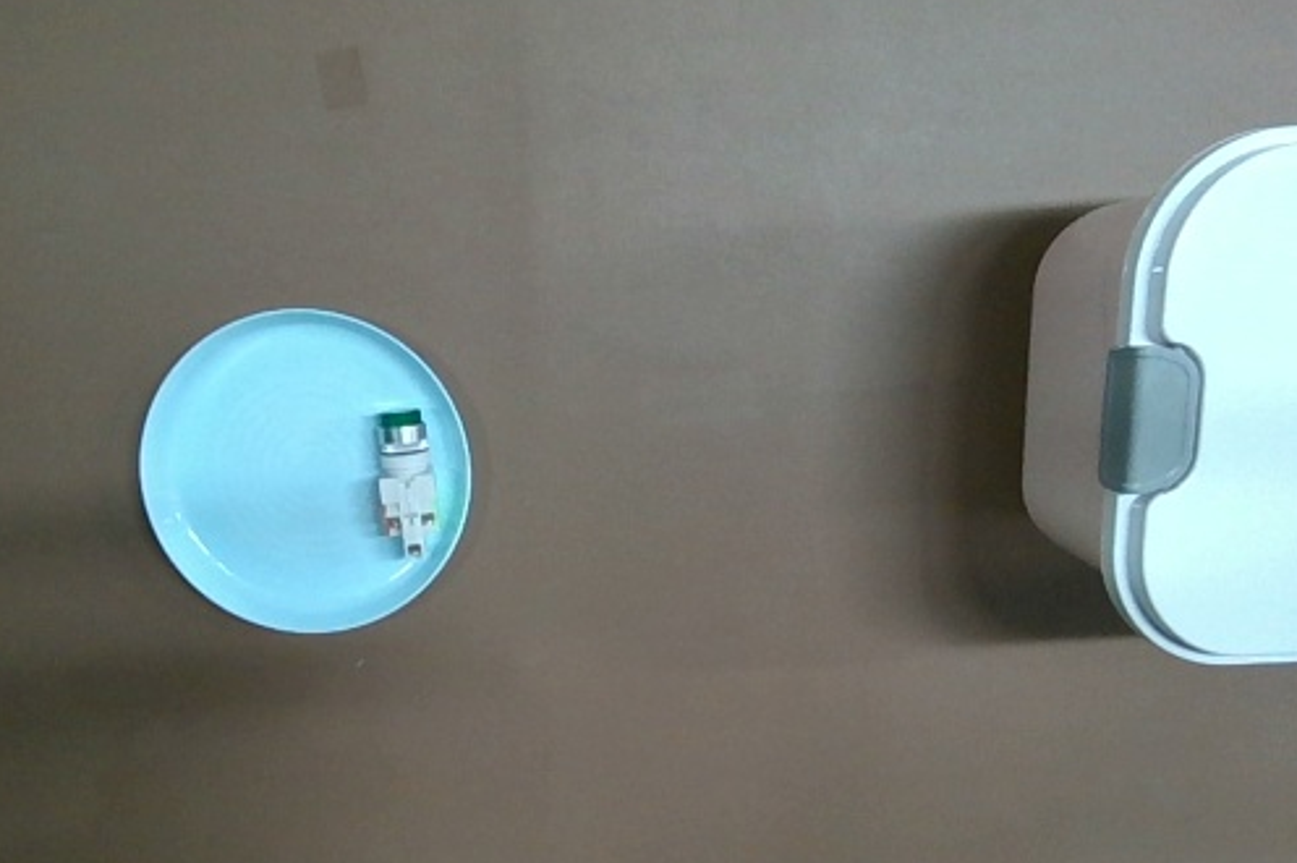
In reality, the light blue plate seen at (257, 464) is 18.5 centimeters wide.
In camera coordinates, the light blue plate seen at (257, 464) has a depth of 58.0 centimeters.
